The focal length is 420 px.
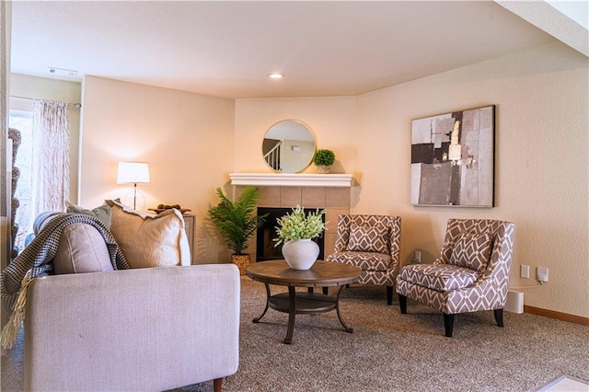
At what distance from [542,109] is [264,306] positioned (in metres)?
2.97

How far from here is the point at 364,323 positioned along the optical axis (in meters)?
3.30

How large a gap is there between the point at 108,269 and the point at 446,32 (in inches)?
119

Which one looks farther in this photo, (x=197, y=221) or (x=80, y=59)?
(x=197, y=221)

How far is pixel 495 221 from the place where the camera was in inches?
134

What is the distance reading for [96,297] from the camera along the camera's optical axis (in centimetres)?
167

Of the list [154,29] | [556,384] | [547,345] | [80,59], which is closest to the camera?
[556,384]

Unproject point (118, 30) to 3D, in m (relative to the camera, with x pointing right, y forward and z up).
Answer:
(-1.45, 3.45, 1.36)

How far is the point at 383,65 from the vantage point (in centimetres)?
421

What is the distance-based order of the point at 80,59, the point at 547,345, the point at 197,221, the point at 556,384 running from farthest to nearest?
1. the point at 197,221
2. the point at 80,59
3. the point at 547,345
4. the point at 556,384

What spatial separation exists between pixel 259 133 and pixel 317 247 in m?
2.93

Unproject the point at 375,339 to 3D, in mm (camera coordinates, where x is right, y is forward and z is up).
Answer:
(564, 2926, -1003)

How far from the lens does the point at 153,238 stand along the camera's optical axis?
6.59 feet

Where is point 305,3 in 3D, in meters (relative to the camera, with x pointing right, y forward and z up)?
(0.07, 2.88, 1.33)

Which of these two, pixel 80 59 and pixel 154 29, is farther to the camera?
pixel 80 59

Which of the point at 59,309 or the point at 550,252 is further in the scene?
the point at 550,252

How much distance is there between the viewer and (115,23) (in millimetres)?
3301

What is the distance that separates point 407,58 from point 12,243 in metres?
3.51

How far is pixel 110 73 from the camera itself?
4684mm

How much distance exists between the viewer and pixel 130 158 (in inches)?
200

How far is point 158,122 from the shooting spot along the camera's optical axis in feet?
17.3

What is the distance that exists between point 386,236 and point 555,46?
2.24 m

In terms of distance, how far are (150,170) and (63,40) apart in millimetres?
1867
